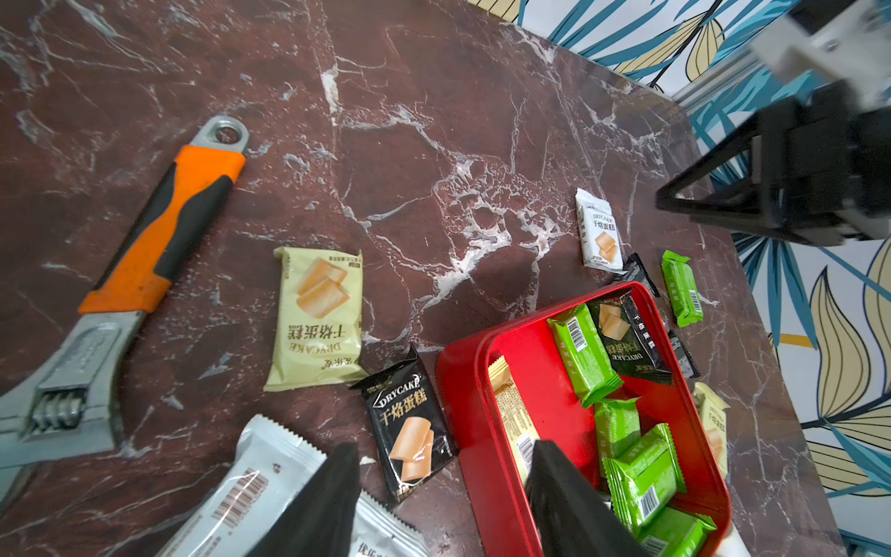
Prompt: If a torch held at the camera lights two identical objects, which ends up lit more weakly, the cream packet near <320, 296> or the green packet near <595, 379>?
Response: the green packet

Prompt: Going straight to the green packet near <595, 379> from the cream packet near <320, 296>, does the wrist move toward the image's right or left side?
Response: right

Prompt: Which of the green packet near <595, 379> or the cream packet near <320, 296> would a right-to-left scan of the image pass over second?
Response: the cream packet

